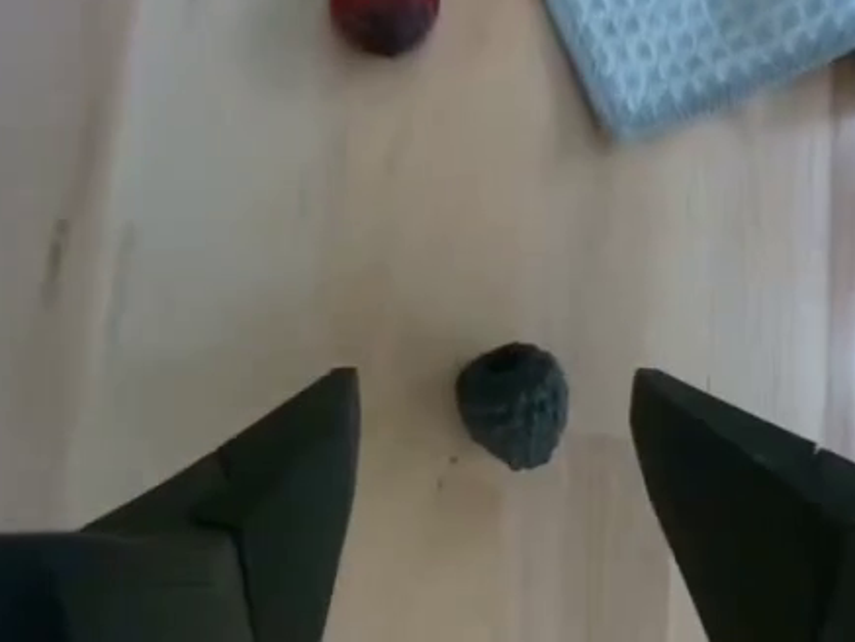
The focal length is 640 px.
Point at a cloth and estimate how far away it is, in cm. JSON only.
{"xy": [769, 16], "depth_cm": 16.8}
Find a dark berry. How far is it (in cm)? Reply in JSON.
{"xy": [511, 404], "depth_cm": 13.5}
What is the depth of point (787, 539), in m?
0.07
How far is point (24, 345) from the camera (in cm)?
13.2
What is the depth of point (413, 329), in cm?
15.2
